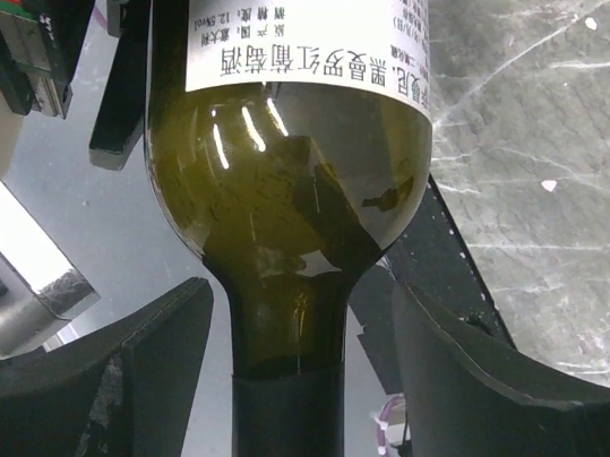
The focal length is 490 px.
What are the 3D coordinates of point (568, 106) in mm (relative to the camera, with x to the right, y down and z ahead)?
(176, -81, 320)

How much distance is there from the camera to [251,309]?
11.5 centimetres

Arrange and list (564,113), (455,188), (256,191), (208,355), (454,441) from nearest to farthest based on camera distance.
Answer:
(454,441)
(256,191)
(564,113)
(455,188)
(208,355)

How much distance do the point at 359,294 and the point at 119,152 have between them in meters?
0.309

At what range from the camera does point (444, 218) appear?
38.2 cm

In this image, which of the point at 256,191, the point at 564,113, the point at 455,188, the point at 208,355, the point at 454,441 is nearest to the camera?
the point at 454,441

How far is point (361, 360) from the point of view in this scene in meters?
0.460

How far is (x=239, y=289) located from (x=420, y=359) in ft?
0.145

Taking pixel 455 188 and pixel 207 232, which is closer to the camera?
pixel 207 232

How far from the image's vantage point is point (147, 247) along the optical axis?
1.738 ft

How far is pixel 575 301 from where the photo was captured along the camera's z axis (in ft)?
1.186

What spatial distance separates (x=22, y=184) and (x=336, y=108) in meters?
0.588

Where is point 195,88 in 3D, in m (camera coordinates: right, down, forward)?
(-0.023, -0.030, 0.104)

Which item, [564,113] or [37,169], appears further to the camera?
[37,169]

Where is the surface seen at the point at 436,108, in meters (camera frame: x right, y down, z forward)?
(0.097, -0.089, 0.357)

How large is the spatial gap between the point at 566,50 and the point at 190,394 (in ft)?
1.022

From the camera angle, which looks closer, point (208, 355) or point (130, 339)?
point (130, 339)

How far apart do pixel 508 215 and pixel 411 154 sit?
0.278m

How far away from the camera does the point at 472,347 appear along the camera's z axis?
0.295ft

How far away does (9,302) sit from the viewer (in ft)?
0.313

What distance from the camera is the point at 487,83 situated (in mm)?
337

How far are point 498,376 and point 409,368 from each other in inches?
2.05

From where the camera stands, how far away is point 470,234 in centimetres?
37.8
